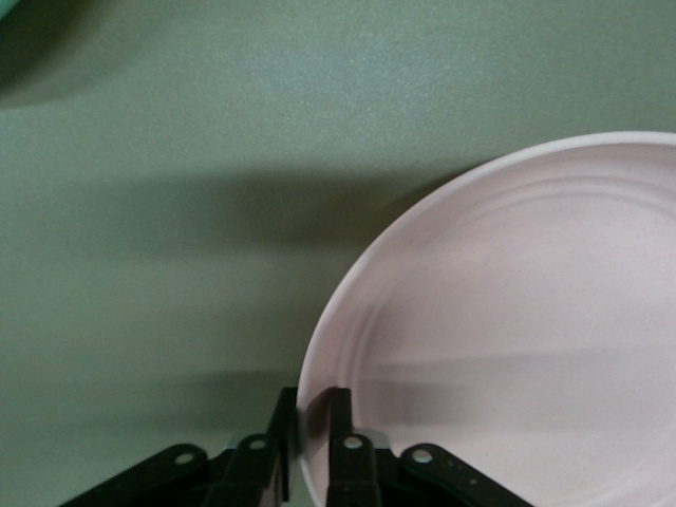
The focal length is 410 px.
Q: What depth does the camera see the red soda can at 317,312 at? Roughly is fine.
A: Can't see any red soda can.
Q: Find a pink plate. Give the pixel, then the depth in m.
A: 507,338, 0.15m
